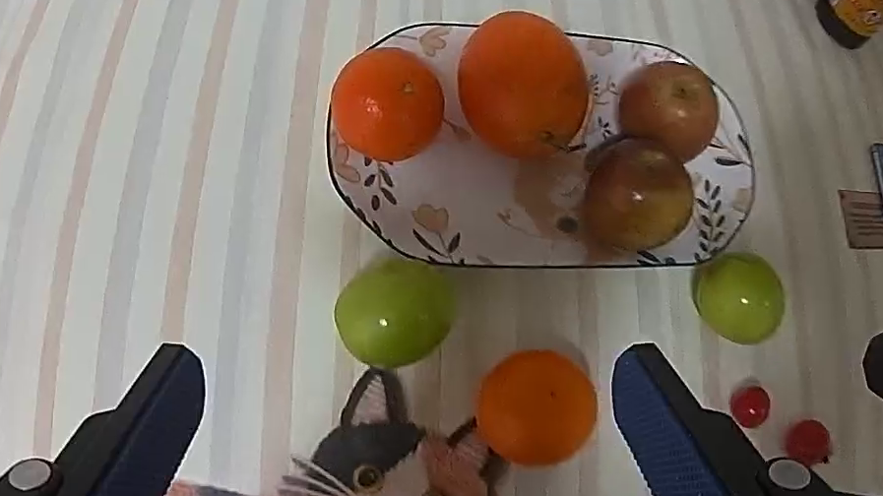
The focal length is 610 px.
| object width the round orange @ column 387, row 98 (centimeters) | 6.1 |
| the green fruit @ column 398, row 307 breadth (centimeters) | 6.1 |
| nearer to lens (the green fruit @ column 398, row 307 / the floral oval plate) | green fruit |
